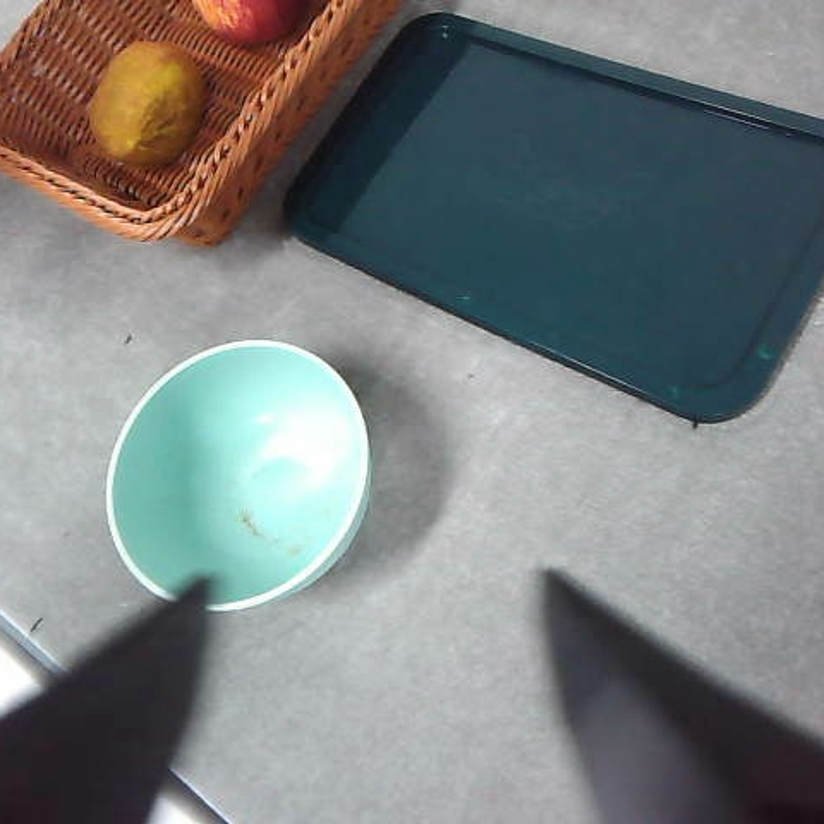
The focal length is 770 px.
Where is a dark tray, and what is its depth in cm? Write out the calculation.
Location: (641, 224)
Edge pixels: (358, 90), (815, 294)
Size in pixels = √((815 - 358)² + (294 - 90)²) = 500 px
True size ≈ 26.7 cm
Distance = focal length × true size / size in pixels = 770 × 26.7 / 500 = 41.1 cm
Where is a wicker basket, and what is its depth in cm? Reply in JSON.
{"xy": [23, 124], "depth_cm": 47.7}
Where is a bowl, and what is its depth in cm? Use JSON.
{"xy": [236, 488], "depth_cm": 38.7}
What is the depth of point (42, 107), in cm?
48.1
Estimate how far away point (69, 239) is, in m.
0.477
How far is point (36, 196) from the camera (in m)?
0.497
